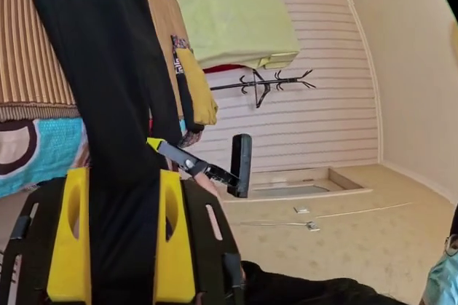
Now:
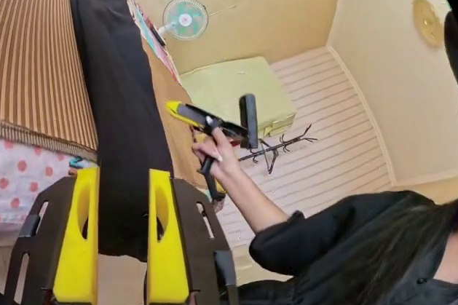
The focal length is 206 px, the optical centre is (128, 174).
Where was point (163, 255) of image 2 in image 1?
moved
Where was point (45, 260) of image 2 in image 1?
on the gripper
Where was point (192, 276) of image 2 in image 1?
on the gripper
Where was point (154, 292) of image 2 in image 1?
on the gripper
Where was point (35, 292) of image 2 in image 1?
on the gripper
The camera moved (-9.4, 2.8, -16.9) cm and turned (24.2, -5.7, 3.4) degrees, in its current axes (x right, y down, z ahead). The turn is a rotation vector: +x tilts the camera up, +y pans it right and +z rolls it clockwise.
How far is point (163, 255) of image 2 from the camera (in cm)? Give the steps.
Same point in image 1: it moved, so can't triangulate
Depth by eye ≈ 7.3 cm
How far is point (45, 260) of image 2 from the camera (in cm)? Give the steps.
Same point in image 1: it moves with the camera, so can't triangulate
Depth by eye ≈ 6.9 cm
